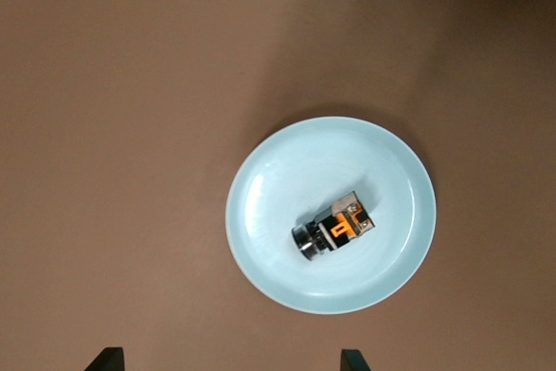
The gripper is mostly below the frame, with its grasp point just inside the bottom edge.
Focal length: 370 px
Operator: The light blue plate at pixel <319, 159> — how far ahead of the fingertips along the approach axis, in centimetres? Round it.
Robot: approx. 17 centimetres
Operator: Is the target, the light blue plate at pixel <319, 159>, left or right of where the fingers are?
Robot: right
